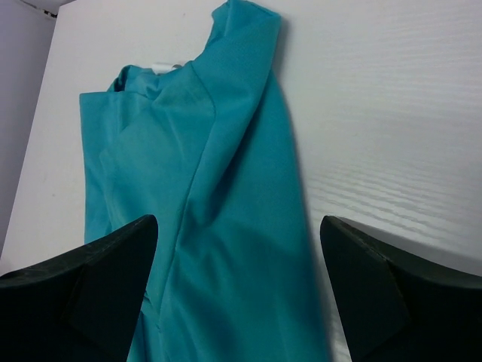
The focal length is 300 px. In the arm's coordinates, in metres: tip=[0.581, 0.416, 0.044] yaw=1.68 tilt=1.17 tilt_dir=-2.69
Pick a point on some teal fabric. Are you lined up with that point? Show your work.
Teal fabric: at (219, 189)
Spot straight below the gripper: (258, 219)
Offset right in the image ~ -0.023 m
Offset up in the image ~ 0.018 m
Image right, in the arm's axes = (cos(yaw), sin(yaw)) = (cos(1.68), sin(1.68)) = (-0.109, 0.994)
Image up, in the arm's axes = (-sin(yaw), cos(yaw)) = (-0.994, -0.109)
Move = offset right * image right + offset up * image up = -0.023 * (-0.109, 0.994) + 0.018 * (-0.994, -0.109) = (-0.015, -0.025) m
Target = tip + move = (0.581, 0.416) + (-0.015, -0.025) = (0.566, 0.391) m
Length of the move = sqrt((-0.015)**2 + (-0.025)**2) = 0.029 m
Lined up (within 0.02 m)? 0.029 >= 0.02, so no
